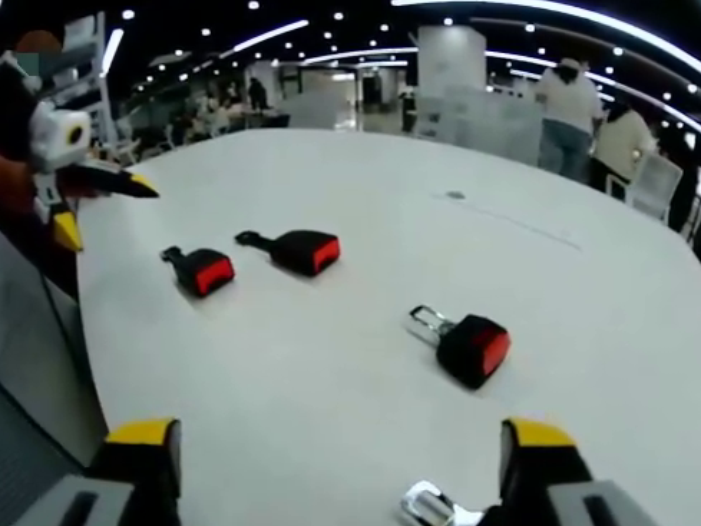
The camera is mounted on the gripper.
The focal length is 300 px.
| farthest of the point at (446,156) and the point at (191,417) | the point at (446,156) |
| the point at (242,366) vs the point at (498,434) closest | the point at (498,434) |
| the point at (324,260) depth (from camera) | 13 inches |
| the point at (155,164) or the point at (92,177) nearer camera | the point at (92,177) |
